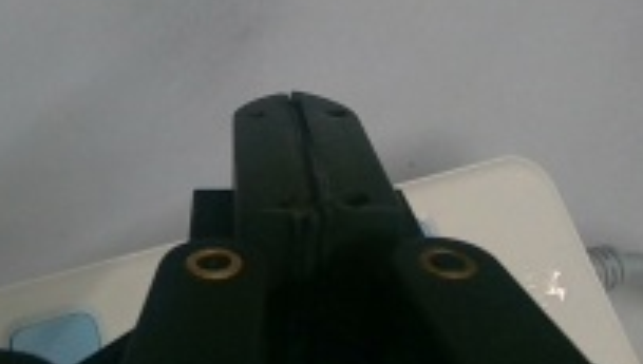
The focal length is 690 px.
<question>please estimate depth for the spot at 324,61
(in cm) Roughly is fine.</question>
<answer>Approx. 22cm</answer>
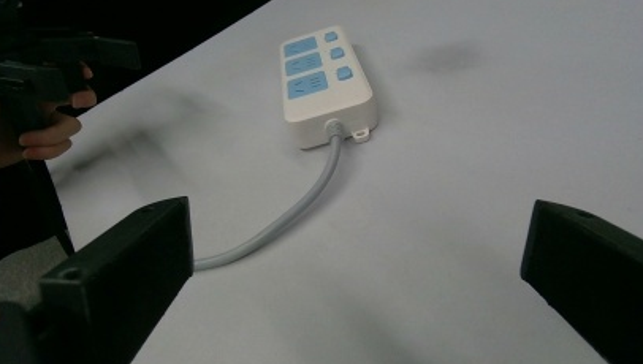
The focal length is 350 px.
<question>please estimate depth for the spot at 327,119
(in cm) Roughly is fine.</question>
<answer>Approx. 25cm</answer>
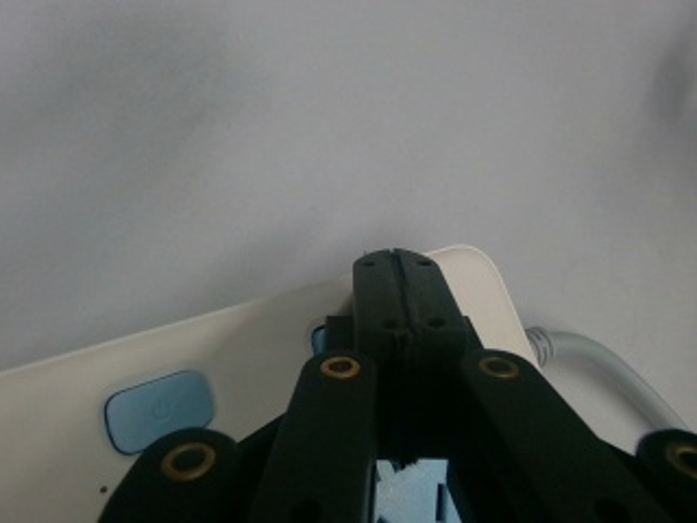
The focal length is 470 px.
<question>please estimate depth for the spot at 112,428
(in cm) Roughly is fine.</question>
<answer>Approx. 8cm</answer>
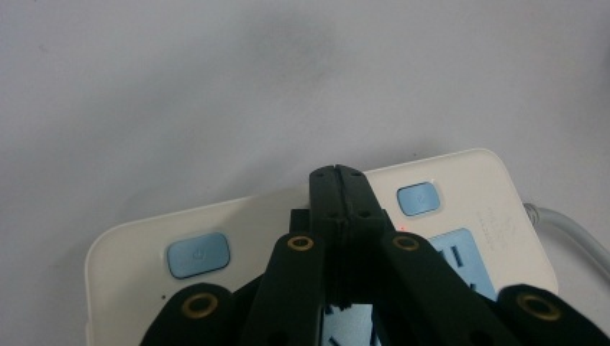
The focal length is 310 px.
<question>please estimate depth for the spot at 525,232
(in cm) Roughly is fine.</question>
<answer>Approx. 13cm</answer>
